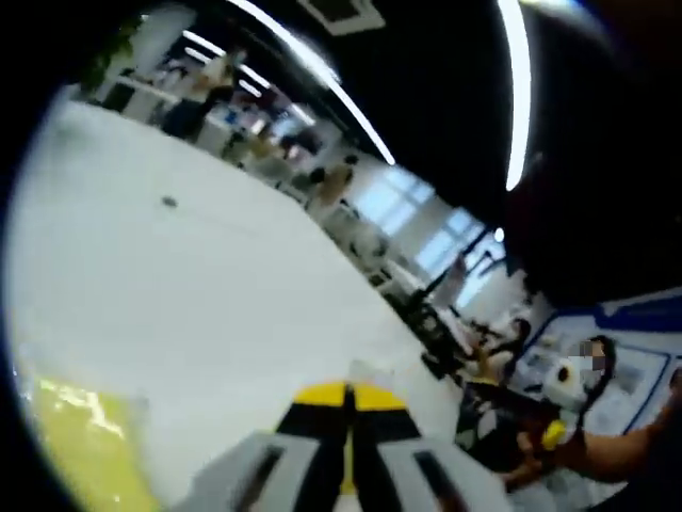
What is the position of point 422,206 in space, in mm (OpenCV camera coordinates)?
(1508, -1484, 4384)

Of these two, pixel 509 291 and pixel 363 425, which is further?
pixel 509 291

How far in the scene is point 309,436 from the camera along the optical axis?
0.060 m

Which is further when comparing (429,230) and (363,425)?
(429,230)

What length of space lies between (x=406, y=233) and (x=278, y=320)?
442.2cm

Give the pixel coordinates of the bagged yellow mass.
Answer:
[75, 447]

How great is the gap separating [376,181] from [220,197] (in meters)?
4.938

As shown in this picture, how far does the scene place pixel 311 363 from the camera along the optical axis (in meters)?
0.281

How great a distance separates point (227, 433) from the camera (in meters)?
0.127

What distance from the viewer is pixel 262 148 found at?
203.1 cm

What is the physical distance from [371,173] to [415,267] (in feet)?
8.286

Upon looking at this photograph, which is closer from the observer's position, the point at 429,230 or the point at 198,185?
the point at 198,185

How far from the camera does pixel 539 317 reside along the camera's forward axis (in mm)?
3009

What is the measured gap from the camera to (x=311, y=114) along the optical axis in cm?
449.8

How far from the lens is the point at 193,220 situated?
315mm

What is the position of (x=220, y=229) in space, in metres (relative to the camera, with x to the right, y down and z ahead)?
(-0.247, -0.089, 0.365)

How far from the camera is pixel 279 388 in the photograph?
209mm

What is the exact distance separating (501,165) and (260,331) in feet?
12.002
